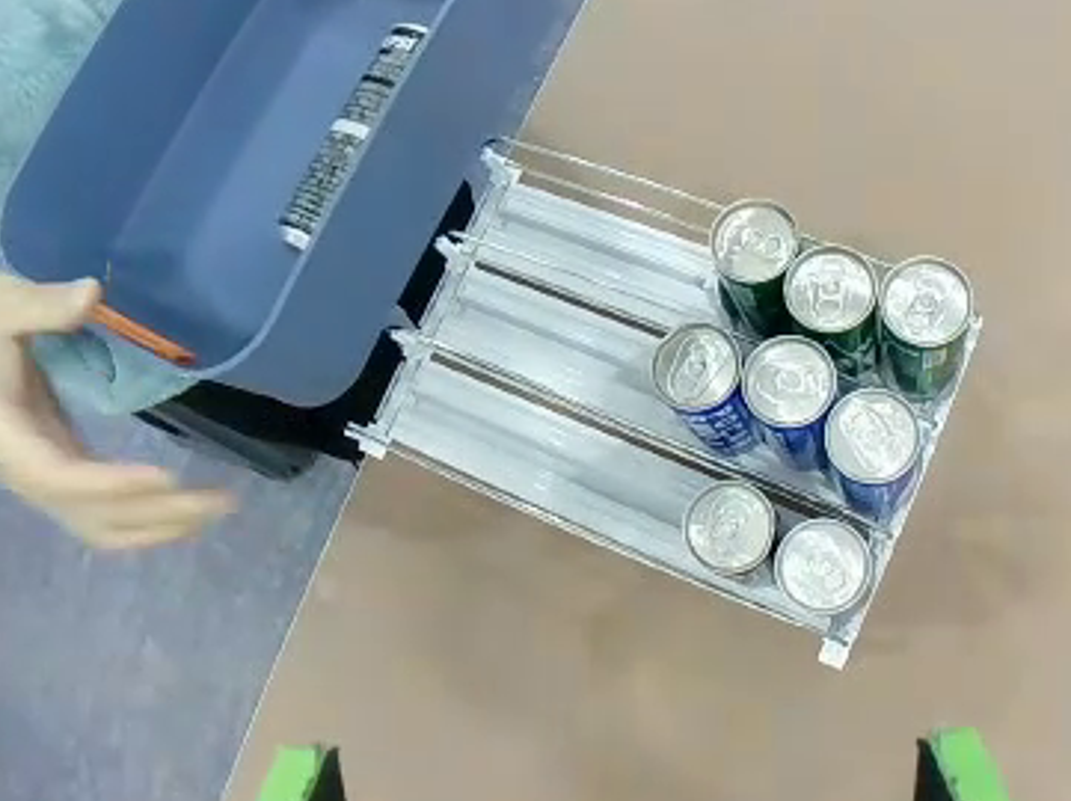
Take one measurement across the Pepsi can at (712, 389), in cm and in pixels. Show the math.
Real span ~ 4.2 cm
Opposite edges: (664, 400), (739, 383)
Span in pixels = sqrt((739 - 664)**2 + (400 - 383)**2) = 77 px
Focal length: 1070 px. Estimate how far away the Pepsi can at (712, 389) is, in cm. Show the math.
Distance = focal length * real span / span in pixels = 1070 * 4.2 / 77 = 58.4 cm
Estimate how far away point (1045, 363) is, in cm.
68.1
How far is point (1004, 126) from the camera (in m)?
0.72
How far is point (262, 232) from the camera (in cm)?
57.7
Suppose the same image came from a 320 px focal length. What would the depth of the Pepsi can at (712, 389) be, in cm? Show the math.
Distance = focal length * real span / span in pixels = 320 * 4.2 / 77 = 17.5 cm
